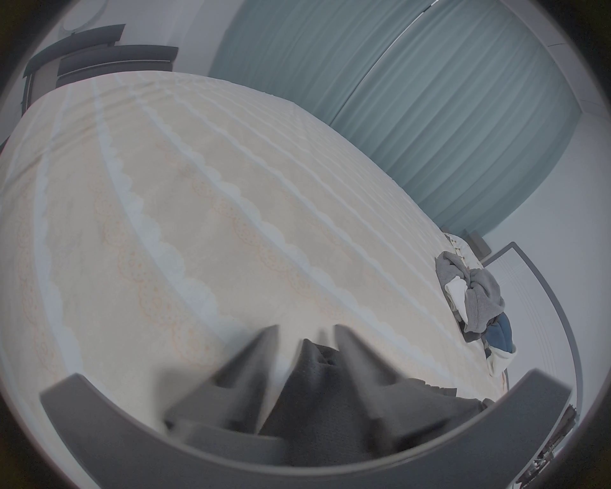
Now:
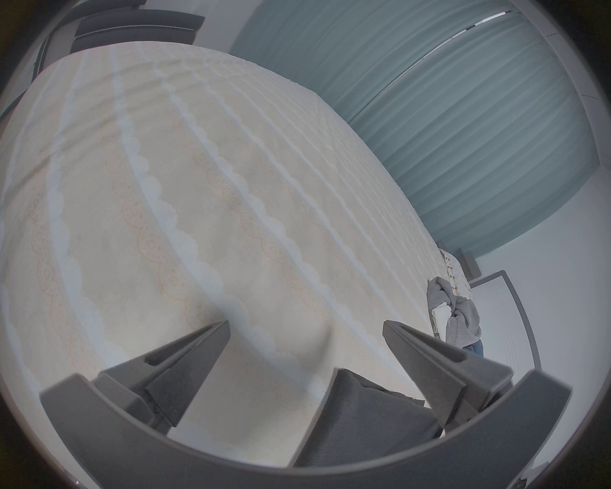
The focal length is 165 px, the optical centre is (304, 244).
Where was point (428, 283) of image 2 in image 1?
[435, 260]
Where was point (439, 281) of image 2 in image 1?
[447, 256]
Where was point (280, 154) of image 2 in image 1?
[246, 139]
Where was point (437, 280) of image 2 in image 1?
[445, 255]
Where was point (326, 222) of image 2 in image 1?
[295, 189]
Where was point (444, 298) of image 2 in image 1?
[456, 272]
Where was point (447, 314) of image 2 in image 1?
[463, 287]
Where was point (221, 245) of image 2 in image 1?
[168, 202]
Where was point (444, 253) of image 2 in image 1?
[449, 236]
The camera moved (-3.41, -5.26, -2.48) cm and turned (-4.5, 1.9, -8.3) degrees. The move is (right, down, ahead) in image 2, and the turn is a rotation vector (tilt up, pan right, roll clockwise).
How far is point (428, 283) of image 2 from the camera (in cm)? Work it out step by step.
Same point in image 1: (435, 260)
Lens distortion: too large to triangulate
Depth ≈ 41.9 cm
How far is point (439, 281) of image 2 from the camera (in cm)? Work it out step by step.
Same point in image 1: (447, 256)
Lens distortion: too large to triangulate
Depth ≈ 40.8 cm
